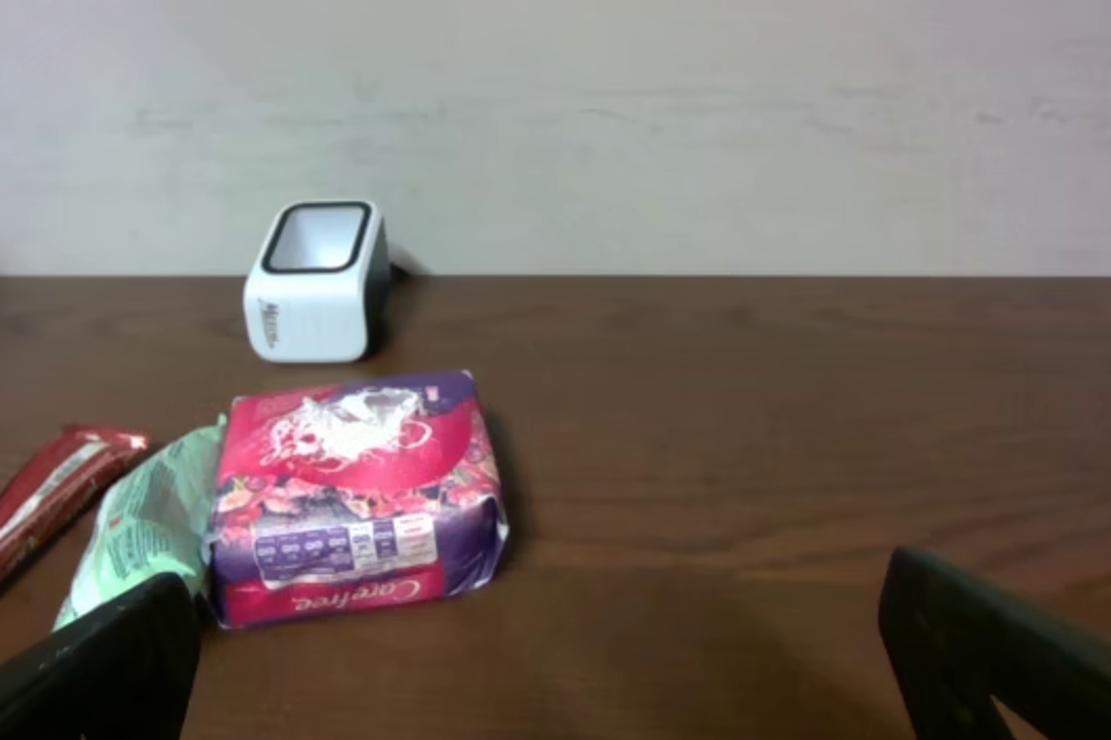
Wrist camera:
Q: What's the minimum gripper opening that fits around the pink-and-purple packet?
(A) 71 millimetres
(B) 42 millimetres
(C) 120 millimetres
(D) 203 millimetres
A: (C) 120 millimetres
